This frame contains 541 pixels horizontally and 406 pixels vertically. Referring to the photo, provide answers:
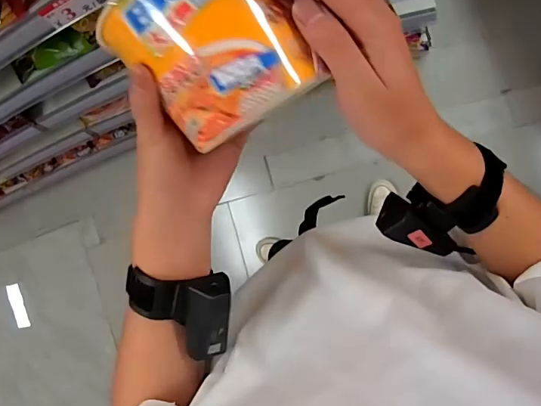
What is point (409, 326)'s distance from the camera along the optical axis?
0.275m

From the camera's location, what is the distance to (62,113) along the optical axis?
90.1 cm

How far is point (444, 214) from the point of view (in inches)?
12.75

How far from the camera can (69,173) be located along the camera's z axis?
1362 millimetres

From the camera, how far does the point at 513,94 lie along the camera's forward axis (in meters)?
1.184

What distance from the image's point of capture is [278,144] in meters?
1.407

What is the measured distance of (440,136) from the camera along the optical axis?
284 millimetres

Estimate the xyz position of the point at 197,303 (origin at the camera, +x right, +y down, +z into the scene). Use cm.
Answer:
(-5.3, 7.3, 32.9)

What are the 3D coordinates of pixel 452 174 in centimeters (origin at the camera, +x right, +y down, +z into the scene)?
(12.1, -2.1, 29.1)

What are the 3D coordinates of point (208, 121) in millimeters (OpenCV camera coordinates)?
(-36, -49, 271)

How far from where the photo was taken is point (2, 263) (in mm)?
1780

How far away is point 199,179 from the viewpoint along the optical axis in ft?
1.103
